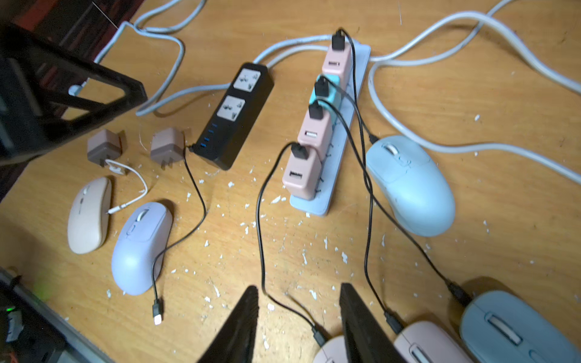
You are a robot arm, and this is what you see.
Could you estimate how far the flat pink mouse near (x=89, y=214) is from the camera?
about 29.9 cm

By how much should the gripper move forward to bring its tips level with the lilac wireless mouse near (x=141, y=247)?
about 12.7 cm

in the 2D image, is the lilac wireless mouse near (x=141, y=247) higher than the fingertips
yes

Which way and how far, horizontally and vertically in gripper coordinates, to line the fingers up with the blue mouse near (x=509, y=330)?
16.2 cm to the right / 8.0 cm down

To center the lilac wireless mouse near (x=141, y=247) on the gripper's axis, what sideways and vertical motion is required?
19.5 cm to the left / 9.5 cm down

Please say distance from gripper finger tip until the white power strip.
about 13.5 cm

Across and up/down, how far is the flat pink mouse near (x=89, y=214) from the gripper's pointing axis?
30.9 cm to the left / 8.8 cm down

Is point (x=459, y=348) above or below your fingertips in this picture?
below

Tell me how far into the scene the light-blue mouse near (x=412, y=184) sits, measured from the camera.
about 20.2 cm

